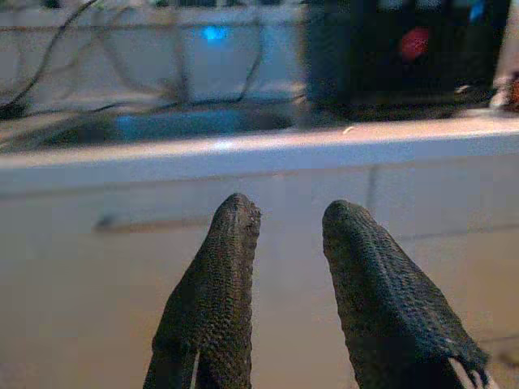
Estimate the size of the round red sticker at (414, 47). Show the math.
True span: about 4.9 cm
Endpoints: (414, 28), (414, 59)
Span in the image = 59 - 28 = 31 px
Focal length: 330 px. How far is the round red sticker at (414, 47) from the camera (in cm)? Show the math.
Depth = focal length * true span / span in the image = 330 * 4.9 / 31 = 52.2 cm
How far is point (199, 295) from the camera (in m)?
0.06
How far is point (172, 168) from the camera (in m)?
0.39
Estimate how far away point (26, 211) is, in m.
0.38
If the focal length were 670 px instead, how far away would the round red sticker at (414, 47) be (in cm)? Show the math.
Depth = focal length * true span / span in the image = 670 * 4.9 / 31 = 105.9 cm
